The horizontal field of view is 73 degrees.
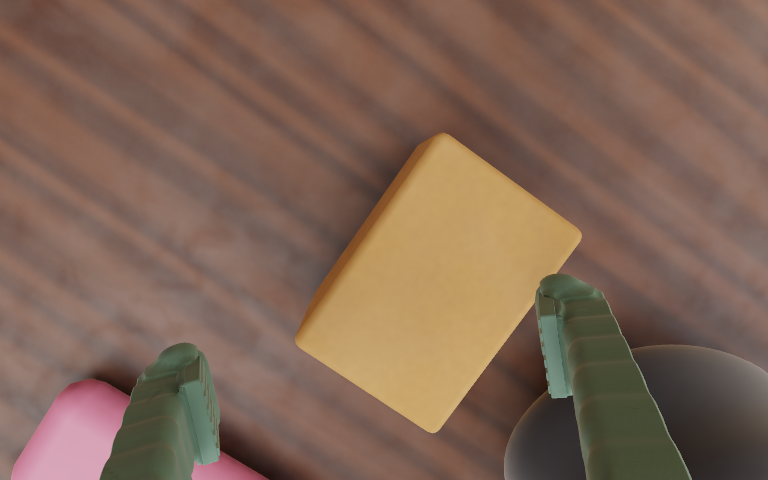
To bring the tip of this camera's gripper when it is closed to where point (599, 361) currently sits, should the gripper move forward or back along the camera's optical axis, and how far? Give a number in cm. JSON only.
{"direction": "back", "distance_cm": 8.1}

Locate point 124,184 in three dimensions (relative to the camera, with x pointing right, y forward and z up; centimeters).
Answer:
(-17.2, 34.3, 3.7)

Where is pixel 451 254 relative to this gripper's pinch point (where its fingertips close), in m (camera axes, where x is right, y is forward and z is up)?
(0.037, 0.026, 0.042)

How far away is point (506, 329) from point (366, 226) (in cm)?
9.5

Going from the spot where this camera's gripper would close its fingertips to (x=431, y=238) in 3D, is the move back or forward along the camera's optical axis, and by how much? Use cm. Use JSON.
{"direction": "forward", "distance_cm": 2.5}

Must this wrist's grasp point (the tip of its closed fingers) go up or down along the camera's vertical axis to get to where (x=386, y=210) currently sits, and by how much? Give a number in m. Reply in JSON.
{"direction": "up", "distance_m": 0.064}

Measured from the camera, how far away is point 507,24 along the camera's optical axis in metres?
0.34

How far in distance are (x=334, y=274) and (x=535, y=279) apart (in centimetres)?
10.6

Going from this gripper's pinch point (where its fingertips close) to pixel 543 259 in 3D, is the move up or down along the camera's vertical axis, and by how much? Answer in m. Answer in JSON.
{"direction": "up", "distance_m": 0.040}

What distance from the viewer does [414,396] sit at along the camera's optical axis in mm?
263

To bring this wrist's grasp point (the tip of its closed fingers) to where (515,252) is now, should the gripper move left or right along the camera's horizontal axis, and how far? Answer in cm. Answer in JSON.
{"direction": "right", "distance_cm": 6.8}

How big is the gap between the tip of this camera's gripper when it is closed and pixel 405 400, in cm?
5.0

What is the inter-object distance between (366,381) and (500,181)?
0.393ft

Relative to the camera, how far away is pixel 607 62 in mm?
342

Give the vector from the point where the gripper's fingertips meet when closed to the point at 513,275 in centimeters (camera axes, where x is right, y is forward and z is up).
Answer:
(6.8, 2.8, 3.2)

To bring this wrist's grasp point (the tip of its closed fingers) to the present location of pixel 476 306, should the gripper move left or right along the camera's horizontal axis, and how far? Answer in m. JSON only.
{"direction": "right", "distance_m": 0.050}

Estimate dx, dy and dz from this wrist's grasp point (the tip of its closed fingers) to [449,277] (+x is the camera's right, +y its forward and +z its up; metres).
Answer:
(0.036, 0.027, 0.031)

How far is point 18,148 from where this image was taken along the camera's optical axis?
33.8 centimetres

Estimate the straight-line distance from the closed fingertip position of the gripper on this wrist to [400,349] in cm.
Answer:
3.4

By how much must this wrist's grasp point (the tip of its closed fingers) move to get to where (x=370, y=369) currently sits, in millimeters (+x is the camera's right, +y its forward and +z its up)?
(-3, 32, -16)
